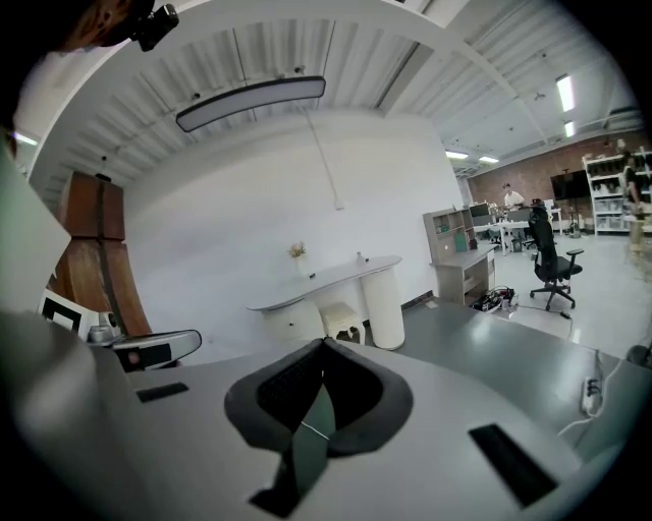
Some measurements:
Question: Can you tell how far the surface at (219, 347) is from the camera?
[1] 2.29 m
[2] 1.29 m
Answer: 2

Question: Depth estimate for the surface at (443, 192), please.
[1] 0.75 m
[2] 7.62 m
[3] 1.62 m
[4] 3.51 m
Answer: 3

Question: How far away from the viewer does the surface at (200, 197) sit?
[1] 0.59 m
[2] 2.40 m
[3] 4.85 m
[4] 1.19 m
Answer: 4

